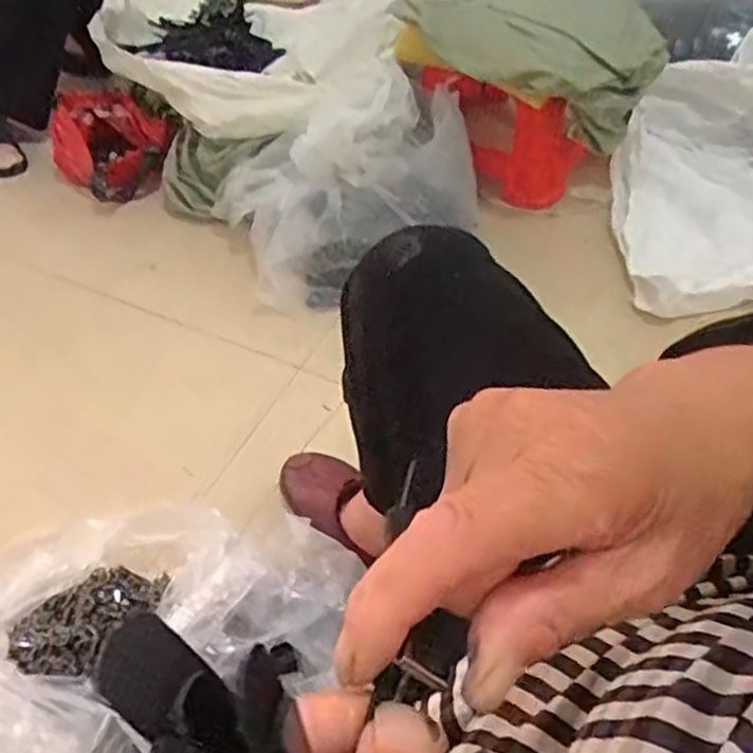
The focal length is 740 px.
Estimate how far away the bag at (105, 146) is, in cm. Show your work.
Edges: (49, 134), (175, 134)
Physical span ~ 23.1 cm
Apparent span = 175 - 49 = 126 px
Distance from the camera = focal length * physical span / apparent span = 740 * 23.1 / 126 = 135.7 cm
